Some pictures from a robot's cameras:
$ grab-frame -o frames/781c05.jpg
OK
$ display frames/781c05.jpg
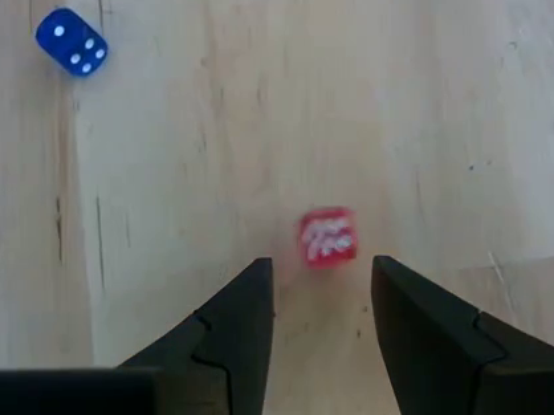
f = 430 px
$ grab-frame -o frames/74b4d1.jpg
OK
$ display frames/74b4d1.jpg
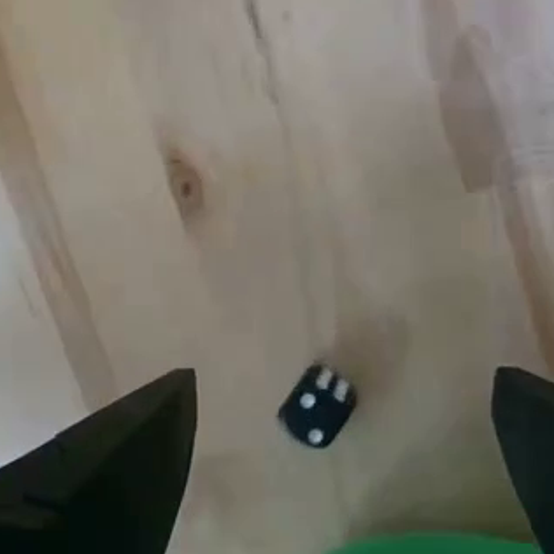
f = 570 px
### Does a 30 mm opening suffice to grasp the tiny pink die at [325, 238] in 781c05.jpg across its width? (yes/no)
Yes

